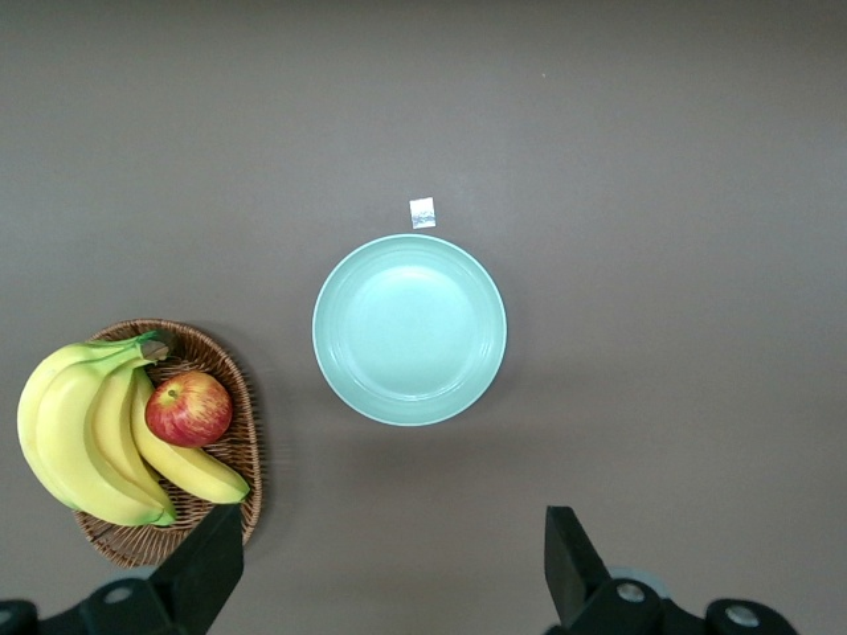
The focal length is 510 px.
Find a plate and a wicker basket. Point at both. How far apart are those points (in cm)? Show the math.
Plate: at (410, 314), depth ≈ 54.3 cm
Wicker basket: at (127, 545), depth ≈ 55.6 cm
Difference across the image ≈ 40.0 cm
Depth difference = 55.6 - 54.3 = 1.3 cm
Distance = √(difference across the image² + depth difference²) = √(40.0² + 1.3²) = 40.0 cm
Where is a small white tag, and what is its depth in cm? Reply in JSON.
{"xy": [421, 208], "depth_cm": 53.9}
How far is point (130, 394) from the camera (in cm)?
50.2
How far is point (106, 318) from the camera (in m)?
0.557
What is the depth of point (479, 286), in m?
0.531
